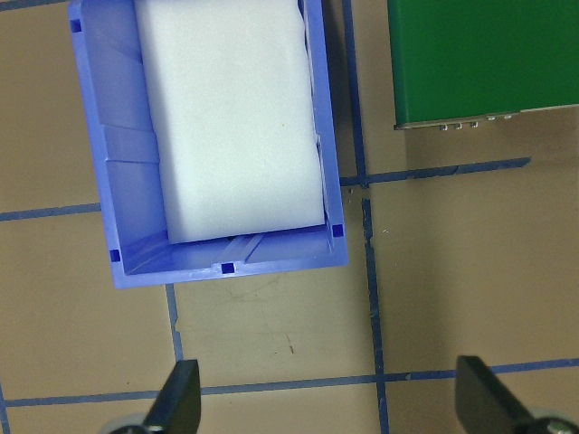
Taking pixel (99, 88) as the reference, pixel (237, 307) is farther away by 14.7 centimeters.
Pixel (222, 391) appears at a camera distance of 50.9 centimeters.
The z-distance from the camera to pixel (101, 121) is 34.3 centimeters.
The distance between the lens and pixel (171, 170) is 43.9 centimeters.
Pixel (227, 204) sits 44.0 centimeters from the camera.
From the lens, pixel (435, 338) is about 48.3 centimeters away.
